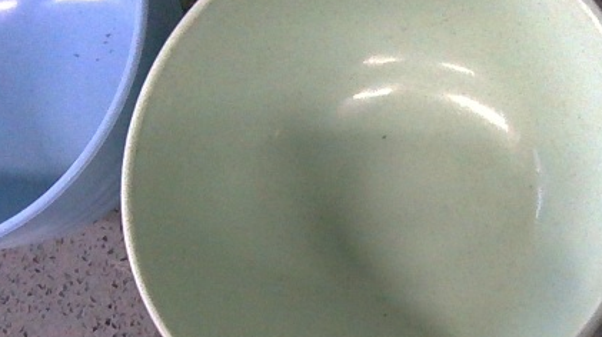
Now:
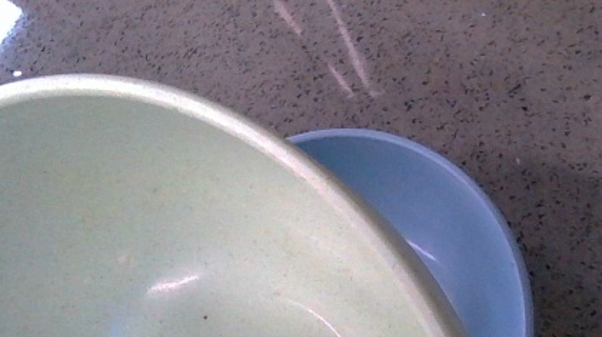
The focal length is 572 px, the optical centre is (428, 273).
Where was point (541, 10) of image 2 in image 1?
out of view
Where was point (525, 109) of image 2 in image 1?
out of view
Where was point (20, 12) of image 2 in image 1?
out of view
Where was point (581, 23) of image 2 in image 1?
out of view
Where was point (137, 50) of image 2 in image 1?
out of view
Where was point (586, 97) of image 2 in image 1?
out of view
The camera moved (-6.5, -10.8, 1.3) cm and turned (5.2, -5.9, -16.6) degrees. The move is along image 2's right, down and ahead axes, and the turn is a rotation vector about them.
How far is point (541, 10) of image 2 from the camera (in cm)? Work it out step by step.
In image 1: out of view, so can't triangulate
Estimated depth ~ 25.1 cm
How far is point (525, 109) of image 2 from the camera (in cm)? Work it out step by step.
In image 1: out of view, so can't triangulate
Estimated depth ~ 24.1 cm
